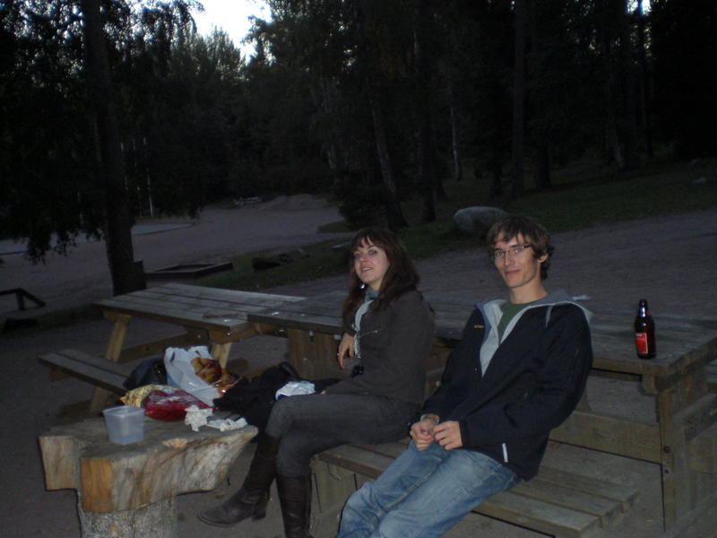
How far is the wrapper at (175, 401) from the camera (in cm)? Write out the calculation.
Endpoints: (148, 393), (209, 406)
True size ≈ 27.5 cm
Apparent size = √((209 - 148)² + (406 - 393)²) = 62 px
Focal length ≈ 790 px
Distance from the camera = focal length · true size / apparent size = 790 · 27.5 / 62 = 350.4 cm
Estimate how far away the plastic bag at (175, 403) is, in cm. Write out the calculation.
Endpoints: (147, 394), (209, 407)
True size ≈ 27.6 cm
Apparent size = √((209 - 147)² + (407 - 394)²) = 63 px
Distance from the camera = focal length · true size / apparent size = 790 · 27.6 / 63 = 346.1 cm
